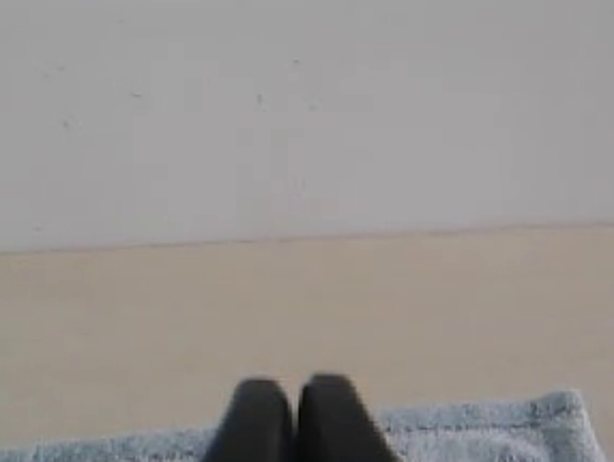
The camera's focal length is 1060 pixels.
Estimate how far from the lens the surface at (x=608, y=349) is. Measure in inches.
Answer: 22.7 inches
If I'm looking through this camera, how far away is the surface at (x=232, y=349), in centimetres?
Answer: 59.3 centimetres
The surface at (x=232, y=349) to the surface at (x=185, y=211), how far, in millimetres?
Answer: 161 millimetres
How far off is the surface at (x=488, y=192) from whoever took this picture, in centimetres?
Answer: 72.1 centimetres
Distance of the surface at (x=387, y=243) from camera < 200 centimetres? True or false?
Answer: true
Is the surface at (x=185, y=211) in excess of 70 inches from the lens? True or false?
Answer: false
